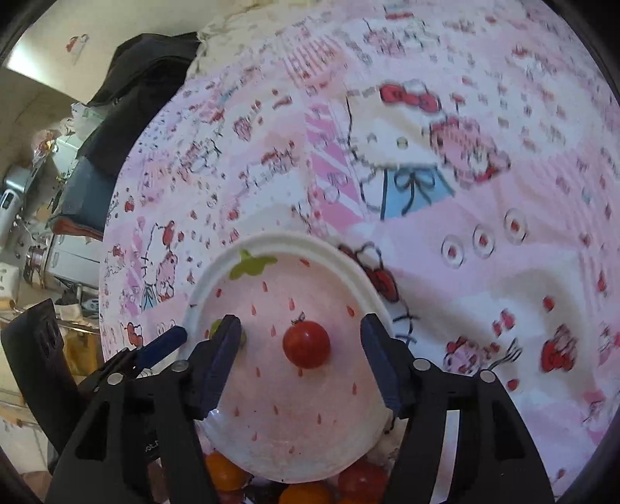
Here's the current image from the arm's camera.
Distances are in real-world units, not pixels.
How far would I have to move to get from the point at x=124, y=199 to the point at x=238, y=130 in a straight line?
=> About 26.3 centimeters
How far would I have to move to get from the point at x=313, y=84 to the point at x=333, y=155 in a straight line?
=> About 13.0 centimeters
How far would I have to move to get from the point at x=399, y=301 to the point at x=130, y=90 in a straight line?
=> About 108.5 centimeters
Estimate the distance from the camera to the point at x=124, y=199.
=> About 35.1 centimeters
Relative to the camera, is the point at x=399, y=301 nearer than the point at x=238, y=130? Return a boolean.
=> True
